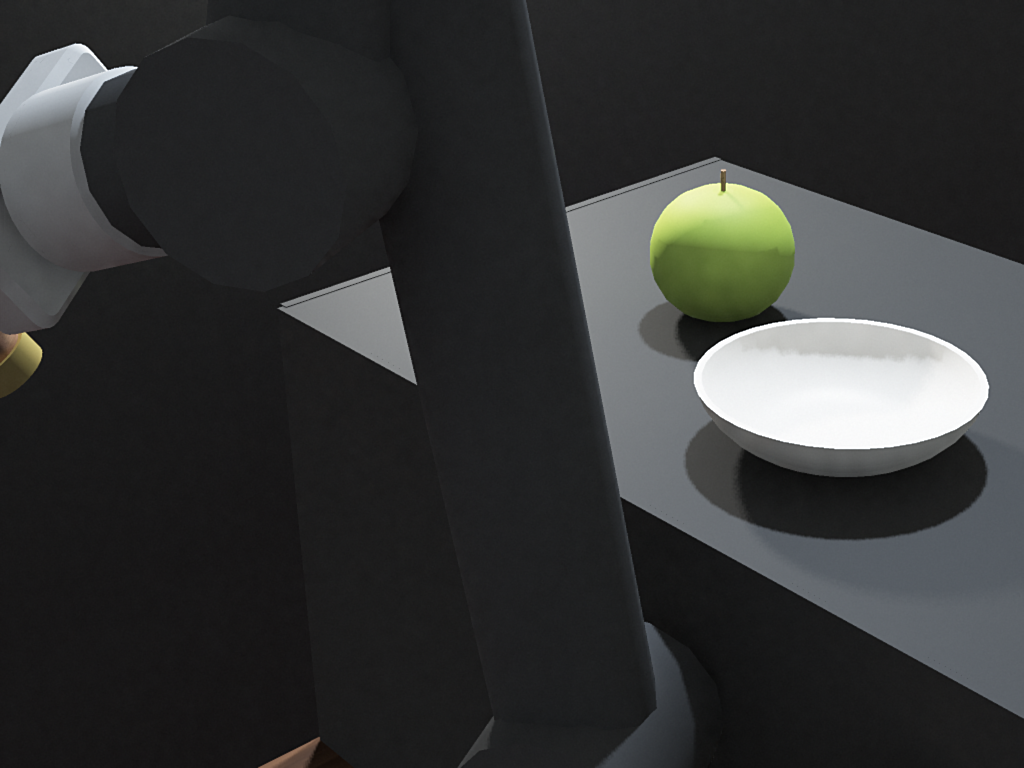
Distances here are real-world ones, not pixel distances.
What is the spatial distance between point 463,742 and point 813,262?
30.2 cm

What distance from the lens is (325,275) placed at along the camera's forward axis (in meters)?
1.221

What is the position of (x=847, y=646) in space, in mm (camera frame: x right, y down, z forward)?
(122, 95, 690)

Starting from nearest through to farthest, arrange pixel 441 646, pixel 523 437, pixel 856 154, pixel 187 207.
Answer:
pixel 187 207, pixel 523 437, pixel 441 646, pixel 856 154

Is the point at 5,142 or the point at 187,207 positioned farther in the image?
the point at 5,142

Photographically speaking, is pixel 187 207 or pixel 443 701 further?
pixel 443 701

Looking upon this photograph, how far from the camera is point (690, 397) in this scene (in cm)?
84.8

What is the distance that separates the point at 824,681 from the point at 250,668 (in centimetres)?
65.9

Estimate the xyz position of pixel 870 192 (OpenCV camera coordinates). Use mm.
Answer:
(295, -157, 1561)

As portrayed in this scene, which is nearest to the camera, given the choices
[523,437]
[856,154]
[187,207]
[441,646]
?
[187,207]

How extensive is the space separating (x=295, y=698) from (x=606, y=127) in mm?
457

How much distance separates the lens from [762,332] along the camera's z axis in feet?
2.753

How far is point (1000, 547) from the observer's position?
727mm

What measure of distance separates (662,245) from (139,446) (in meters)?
0.421

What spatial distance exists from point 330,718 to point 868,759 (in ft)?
1.387

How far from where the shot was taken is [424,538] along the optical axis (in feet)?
2.976

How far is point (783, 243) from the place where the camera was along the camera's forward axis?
2.920 ft

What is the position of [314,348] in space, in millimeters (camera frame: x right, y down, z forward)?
(-97, -17, 934)

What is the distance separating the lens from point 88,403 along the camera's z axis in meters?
1.136

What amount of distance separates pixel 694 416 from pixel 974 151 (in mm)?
891

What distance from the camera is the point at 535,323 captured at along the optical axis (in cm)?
63.5

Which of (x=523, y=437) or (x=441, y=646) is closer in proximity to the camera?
(x=523, y=437)

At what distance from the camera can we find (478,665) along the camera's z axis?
90.5 centimetres
